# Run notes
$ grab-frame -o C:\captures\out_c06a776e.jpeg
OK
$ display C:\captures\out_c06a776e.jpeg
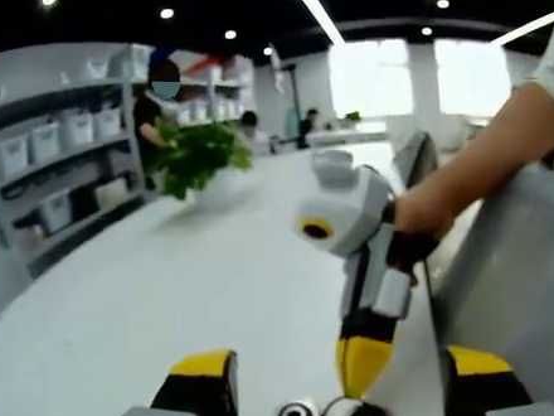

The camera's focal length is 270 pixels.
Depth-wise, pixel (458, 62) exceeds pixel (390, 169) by 269.2 cm.
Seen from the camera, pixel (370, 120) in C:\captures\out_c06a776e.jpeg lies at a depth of 468.6 cm.
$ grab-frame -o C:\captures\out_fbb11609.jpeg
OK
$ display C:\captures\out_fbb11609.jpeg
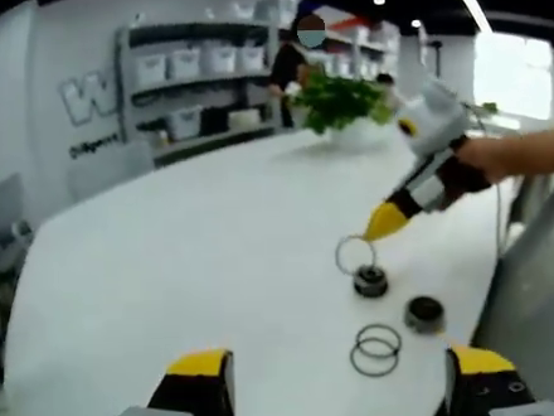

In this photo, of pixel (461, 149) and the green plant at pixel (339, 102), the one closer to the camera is pixel (461, 149).
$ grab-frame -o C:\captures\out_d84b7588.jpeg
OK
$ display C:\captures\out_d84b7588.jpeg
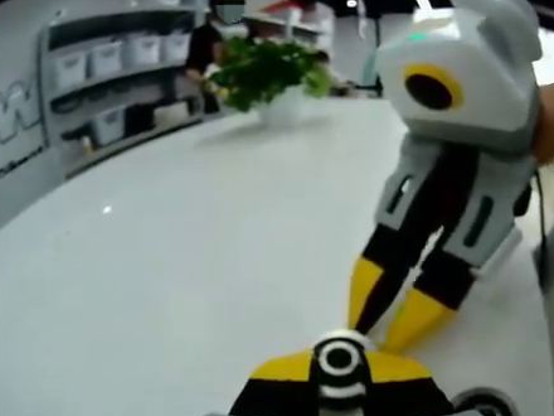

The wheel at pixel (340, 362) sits 11.4 cm from the camera.
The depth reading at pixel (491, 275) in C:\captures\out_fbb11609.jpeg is 26.3 cm.
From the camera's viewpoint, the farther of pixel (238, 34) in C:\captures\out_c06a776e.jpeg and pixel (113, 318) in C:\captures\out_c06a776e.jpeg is pixel (238, 34) in C:\captures\out_c06a776e.jpeg.
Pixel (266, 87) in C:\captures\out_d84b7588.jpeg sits 70.7 cm from the camera.
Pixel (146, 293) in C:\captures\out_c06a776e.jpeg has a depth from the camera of 46.7 cm.
